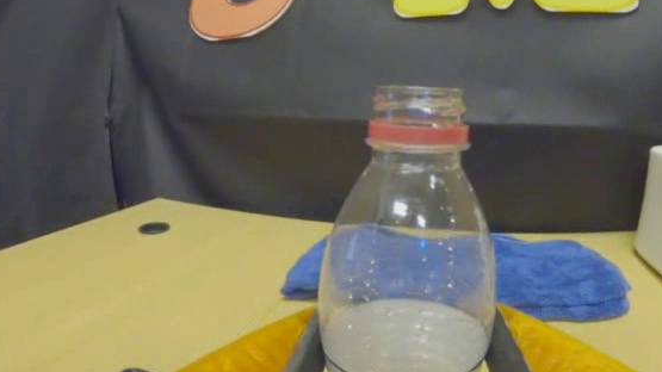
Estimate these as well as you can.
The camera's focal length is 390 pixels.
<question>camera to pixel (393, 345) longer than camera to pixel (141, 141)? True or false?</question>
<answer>false</answer>
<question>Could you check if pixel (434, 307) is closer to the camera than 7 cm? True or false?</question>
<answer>false</answer>
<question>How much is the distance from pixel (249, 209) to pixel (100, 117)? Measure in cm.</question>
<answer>59.3</answer>
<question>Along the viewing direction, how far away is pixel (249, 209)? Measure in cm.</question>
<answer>80.7</answer>
